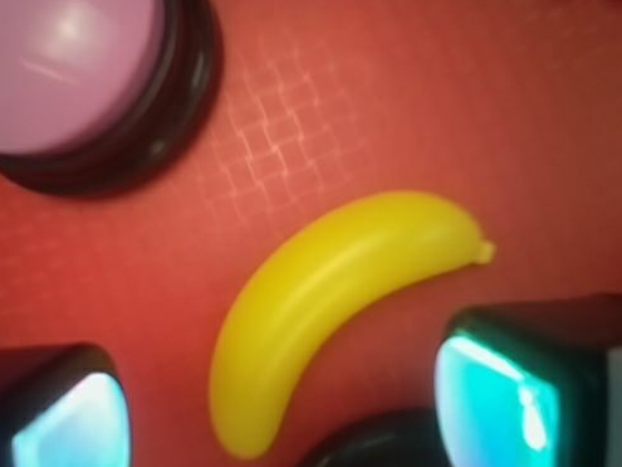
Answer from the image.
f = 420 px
Prompt: I want to know how far the surface at <207, 409> is from the camera. Reply in plain English.
Response: Somewhere near 12.0 centimetres.

Prompt: is the camera less than 20 centimetres away from the surface at <461, 132>
Return a boolean.
Response: true

Prompt: distance from camera to the surface at <415, 418>? Reply in plain English.
Response: The surface at <415, 418> sits about 11.3 centimetres away.

Prompt: How far does the camera sit from the surface at <199, 268>? Reply in plain English.
Response: Around 12.0 centimetres.

Prompt: How far is the surface at <5, 249> from me, looking through this camera? Reply in plain English.
Response: Approximately 12.3 centimetres.

Prompt: 20 centimetres — is the surface at <468, 166> closer than that to the camera? Return a boolean.
Response: true

